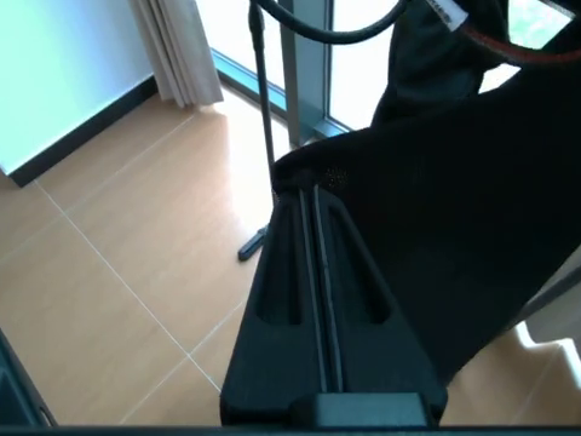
Say the depth of the spot at (147, 102). (Unit: feet)
Answer:
~5.8 ft
How far back from the lens is the spot at (216, 211)? (Unit: feet)
Answer:
~4.8 ft
Report the depth value at the spot at (216, 193). (Unit: feet)
Answer:
~4.9 ft
Could you work out the distance between the spot at (166, 87) and the spot at (147, 102)? (Unit: feet)
Answer:
~0.4 ft
